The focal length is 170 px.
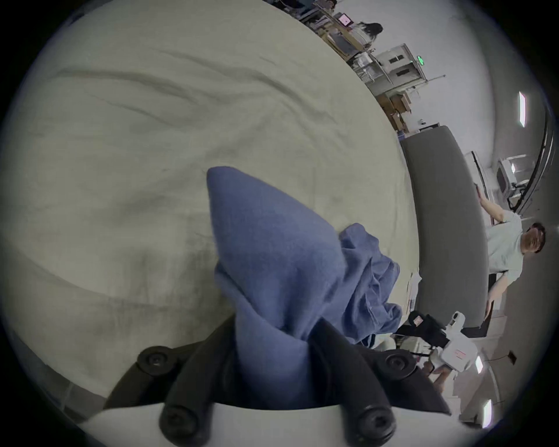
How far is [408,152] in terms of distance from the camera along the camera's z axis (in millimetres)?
1014

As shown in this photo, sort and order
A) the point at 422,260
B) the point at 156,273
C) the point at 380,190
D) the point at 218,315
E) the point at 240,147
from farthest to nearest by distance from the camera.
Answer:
the point at 422,260 → the point at 380,190 → the point at 240,147 → the point at 218,315 → the point at 156,273

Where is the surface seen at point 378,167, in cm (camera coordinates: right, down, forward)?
(30.7, -17.5, 43.5)

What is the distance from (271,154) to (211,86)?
0.385ft

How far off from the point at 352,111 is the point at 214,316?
590 millimetres

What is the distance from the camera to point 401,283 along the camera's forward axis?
47.9 cm

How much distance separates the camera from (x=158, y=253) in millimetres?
103

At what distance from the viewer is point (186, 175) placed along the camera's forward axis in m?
0.12

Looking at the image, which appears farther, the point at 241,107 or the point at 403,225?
the point at 403,225

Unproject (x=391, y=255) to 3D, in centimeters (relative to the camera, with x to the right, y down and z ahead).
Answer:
(32.1, 9.1, 40.2)

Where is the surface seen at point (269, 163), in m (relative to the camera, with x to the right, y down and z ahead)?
(-0.012, -0.068, 0.178)

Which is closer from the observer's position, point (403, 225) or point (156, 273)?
point (156, 273)

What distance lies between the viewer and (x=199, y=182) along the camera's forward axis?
13.0 centimetres

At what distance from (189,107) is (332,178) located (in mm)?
222

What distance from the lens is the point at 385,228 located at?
385mm

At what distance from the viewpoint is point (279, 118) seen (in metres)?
0.20

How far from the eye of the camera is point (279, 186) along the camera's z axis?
0.597ft

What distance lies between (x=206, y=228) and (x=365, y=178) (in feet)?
1.17

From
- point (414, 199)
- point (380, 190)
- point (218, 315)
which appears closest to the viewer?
point (218, 315)

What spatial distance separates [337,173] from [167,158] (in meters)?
0.25

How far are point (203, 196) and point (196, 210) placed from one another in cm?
1.4

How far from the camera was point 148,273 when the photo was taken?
0.10 metres

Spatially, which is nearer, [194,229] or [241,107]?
[194,229]
